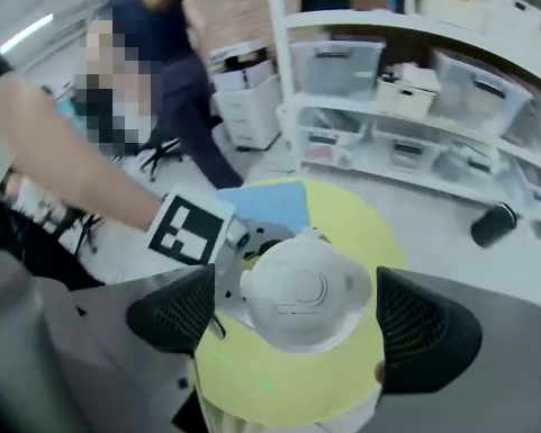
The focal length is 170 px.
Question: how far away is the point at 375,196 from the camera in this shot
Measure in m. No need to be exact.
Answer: 1.07 metres.

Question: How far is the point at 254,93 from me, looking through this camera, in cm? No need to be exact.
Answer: 116 centimetres.

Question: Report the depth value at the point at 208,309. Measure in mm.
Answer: 89 millimetres.

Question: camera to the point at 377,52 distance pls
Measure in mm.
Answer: 415 millimetres.

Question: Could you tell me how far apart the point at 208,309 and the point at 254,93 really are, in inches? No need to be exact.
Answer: 59 inches.

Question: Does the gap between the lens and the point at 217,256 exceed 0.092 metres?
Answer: Yes.

